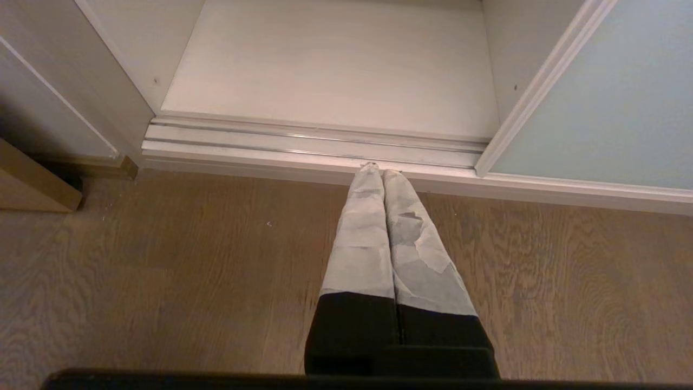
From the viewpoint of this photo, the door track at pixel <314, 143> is 76.4 cm away.
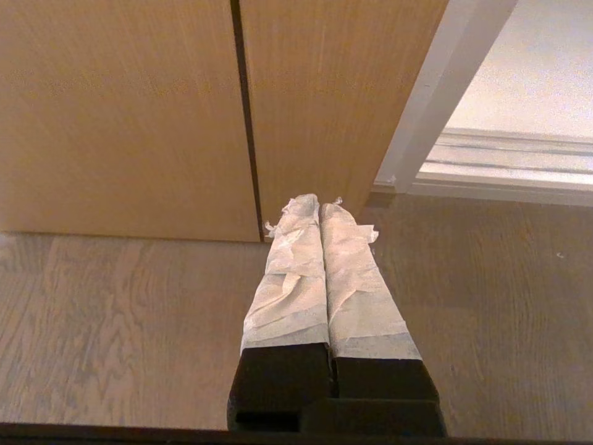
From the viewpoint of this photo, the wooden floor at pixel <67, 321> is 69.2 cm away.
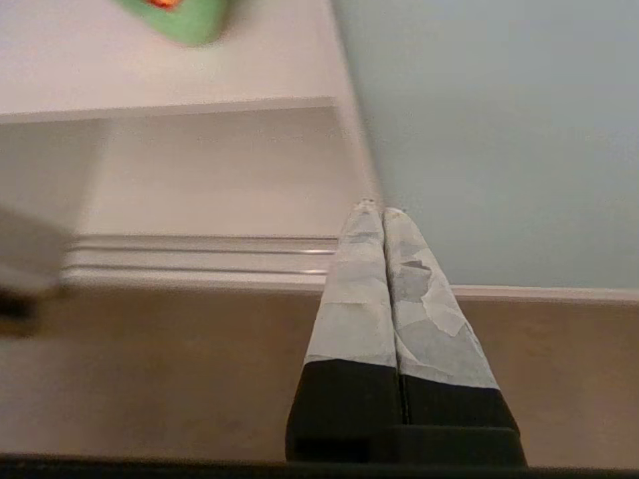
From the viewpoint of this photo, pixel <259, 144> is 97.8 cm away.
